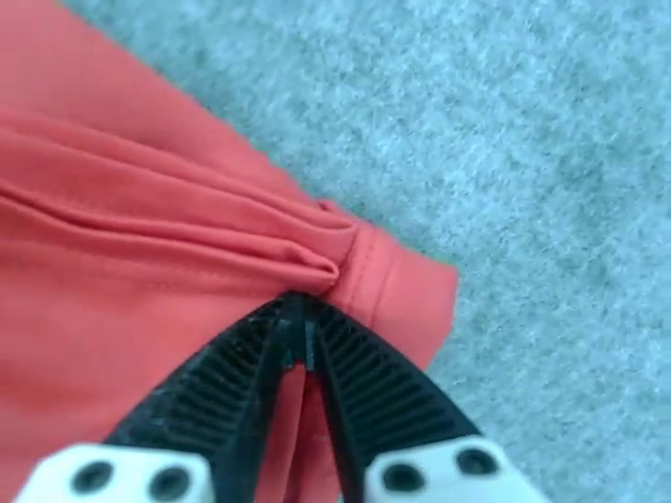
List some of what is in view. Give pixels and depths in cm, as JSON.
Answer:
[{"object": "red shirt", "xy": [127, 272], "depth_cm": 12.0}]

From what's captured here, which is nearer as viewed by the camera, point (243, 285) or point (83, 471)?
point (83, 471)

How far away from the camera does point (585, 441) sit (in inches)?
6.48

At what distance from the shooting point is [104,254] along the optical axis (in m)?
0.117

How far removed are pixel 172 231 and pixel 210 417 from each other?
4.8cm

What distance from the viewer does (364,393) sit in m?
0.095

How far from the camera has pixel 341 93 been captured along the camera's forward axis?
0.394ft

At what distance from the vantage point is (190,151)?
11.5 cm

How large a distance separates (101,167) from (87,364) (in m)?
0.050

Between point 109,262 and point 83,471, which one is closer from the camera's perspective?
point 83,471

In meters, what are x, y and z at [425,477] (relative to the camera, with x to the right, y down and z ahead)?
(0.015, 0.035, 0.073)

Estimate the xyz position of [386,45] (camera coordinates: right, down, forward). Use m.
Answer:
(0.014, -0.050, 0.119)

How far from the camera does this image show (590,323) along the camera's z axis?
151mm

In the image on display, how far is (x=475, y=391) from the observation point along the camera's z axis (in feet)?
0.492

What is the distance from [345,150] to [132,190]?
53 mm

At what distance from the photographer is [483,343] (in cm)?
14.6

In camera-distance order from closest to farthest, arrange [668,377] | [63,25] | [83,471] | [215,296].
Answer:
[83,471] → [63,25] → [215,296] → [668,377]

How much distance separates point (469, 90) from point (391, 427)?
0.088 metres
